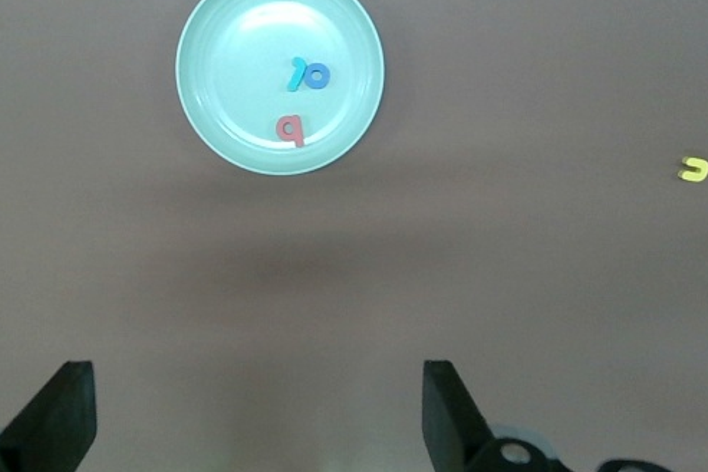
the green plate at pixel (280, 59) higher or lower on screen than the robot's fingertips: Higher
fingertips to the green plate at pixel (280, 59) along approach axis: 0.393 m
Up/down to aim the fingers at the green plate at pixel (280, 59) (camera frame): Up
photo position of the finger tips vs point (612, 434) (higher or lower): Higher
